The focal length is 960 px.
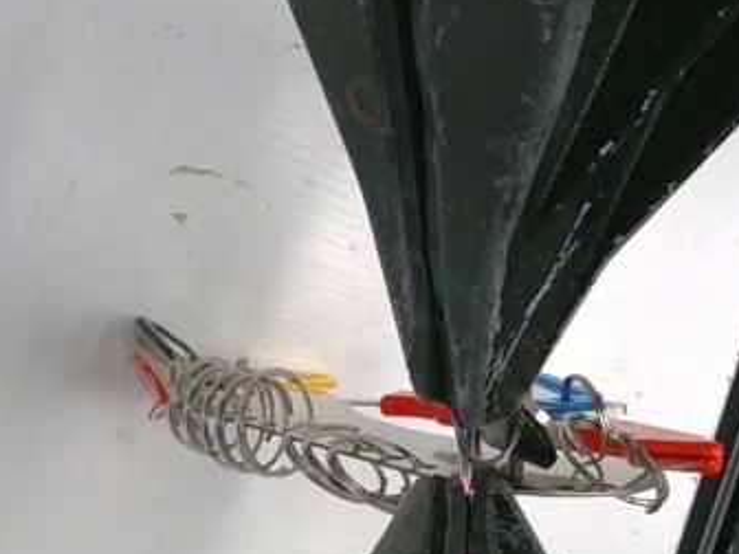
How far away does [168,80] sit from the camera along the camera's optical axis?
344mm

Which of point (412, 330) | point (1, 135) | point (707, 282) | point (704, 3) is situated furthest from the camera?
point (707, 282)

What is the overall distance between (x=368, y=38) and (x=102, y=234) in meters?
0.26

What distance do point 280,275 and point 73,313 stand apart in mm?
71

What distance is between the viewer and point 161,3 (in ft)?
1.12

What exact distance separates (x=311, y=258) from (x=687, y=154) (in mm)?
238

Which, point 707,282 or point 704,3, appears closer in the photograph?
point 704,3

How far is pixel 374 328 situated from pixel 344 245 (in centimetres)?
3.3

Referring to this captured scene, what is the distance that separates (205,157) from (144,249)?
0.04m

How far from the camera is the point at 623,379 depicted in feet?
1.25

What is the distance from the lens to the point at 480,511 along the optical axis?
4.77 inches

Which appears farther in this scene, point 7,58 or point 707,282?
point 707,282

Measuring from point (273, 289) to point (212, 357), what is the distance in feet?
0.11

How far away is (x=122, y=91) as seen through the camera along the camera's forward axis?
34.0 centimetres

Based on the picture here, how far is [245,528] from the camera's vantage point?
34.8cm

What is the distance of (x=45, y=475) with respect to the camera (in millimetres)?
334

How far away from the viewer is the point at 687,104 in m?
0.12

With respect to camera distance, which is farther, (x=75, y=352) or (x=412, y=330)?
(x=75, y=352)

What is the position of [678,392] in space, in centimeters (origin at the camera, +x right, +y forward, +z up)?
(13.0, 38.8, -4.8)

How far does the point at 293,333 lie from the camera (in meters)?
0.35

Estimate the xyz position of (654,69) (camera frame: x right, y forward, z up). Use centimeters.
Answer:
(3.2, 10.6, 2.3)

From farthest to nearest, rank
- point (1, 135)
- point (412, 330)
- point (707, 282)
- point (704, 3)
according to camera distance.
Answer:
point (707, 282), point (1, 135), point (412, 330), point (704, 3)

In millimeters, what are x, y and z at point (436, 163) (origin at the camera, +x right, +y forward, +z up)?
(7, 102, 12)
